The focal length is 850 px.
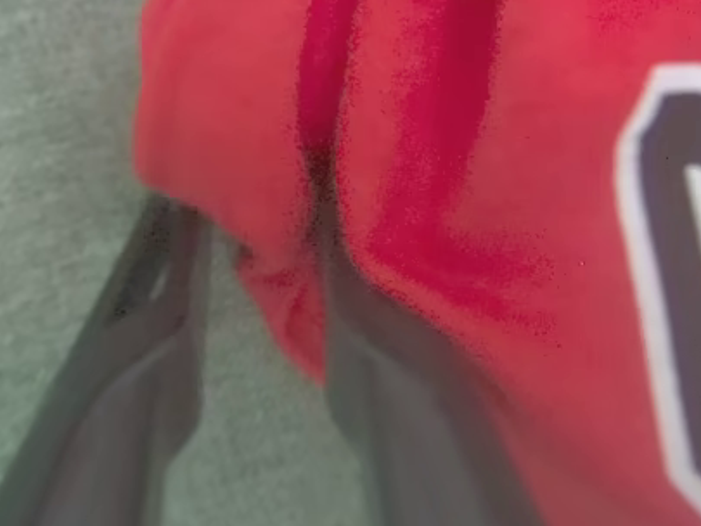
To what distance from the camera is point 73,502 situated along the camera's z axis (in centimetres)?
6.5

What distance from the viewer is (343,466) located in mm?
109

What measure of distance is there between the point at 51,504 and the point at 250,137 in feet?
0.125

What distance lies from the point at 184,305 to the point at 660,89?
0.158 ft

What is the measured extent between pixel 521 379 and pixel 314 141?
31 millimetres

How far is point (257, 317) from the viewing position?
10.1 centimetres

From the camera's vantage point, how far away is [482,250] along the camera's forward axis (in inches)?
3.41

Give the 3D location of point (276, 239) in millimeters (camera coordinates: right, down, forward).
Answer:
(-8, -3, 90)

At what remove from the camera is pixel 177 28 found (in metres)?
0.081

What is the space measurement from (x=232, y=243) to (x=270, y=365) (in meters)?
0.017

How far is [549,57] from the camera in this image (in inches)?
3.16

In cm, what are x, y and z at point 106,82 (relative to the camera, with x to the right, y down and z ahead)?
(-2.7, -1.9, 8.9)

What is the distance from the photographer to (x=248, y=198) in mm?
87

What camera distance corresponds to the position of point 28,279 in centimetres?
9.3

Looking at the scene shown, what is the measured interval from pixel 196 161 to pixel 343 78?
0.017 meters

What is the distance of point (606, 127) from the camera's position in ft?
0.261

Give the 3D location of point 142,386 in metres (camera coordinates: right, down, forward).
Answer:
(-0.018, 0.010, 0.073)
